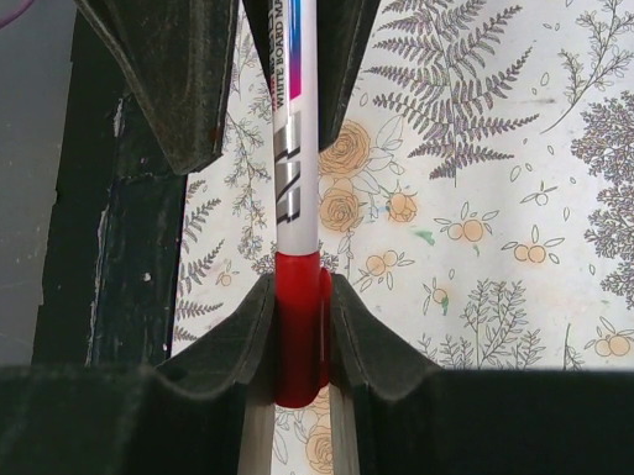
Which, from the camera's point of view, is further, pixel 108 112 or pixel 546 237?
pixel 108 112

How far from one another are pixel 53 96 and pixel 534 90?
0.373 m

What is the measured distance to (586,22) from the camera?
0.281 metres

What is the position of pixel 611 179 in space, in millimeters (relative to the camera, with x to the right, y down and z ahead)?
(162, -32, 266)

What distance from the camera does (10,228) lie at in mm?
396

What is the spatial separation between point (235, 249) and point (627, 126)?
246 millimetres

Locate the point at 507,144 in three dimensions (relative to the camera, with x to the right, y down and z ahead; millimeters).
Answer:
(112, -55, 285)

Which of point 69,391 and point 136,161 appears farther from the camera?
point 136,161

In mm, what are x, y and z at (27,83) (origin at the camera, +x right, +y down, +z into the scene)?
(-254, -135, 414)

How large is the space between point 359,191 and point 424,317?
87mm

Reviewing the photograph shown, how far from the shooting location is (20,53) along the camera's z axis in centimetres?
42.3

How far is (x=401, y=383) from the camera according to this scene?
72 millimetres

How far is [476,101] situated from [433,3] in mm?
75

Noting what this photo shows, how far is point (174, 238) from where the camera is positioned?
0.346 m

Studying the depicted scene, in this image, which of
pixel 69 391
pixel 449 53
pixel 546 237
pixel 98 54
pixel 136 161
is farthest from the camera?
pixel 98 54

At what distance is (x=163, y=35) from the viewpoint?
0.300 ft

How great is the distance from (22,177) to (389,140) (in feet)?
1.011

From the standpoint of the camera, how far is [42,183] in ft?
1.286

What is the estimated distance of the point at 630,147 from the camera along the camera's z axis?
26.6 cm

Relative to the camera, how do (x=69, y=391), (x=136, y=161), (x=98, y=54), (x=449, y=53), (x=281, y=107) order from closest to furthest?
1. (x=69, y=391)
2. (x=281, y=107)
3. (x=449, y=53)
4. (x=136, y=161)
5. (x=98, y=54)

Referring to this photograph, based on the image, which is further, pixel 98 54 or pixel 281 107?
pixel 98 54

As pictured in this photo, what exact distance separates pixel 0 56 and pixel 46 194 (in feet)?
0.505

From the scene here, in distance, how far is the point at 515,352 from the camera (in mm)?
269
